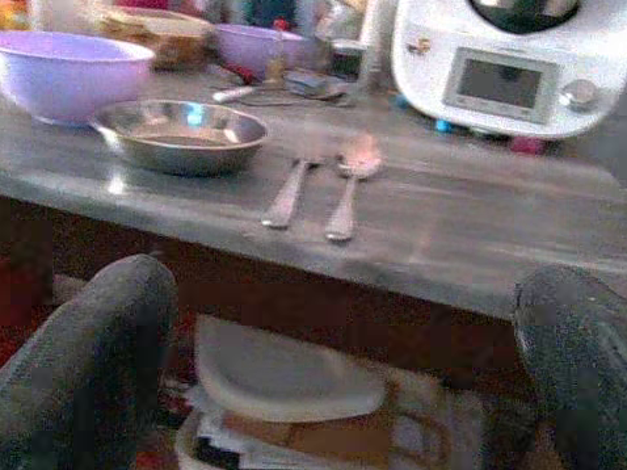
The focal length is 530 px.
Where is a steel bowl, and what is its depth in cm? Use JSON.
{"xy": [180, 133], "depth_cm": 47.5}
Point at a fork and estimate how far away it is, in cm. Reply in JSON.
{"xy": [287, 192], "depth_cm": 41.4}
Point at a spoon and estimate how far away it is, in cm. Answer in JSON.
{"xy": [343, 214], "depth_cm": 38.8}
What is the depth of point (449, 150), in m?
0.623
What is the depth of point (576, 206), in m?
0.507
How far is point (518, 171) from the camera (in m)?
0.584
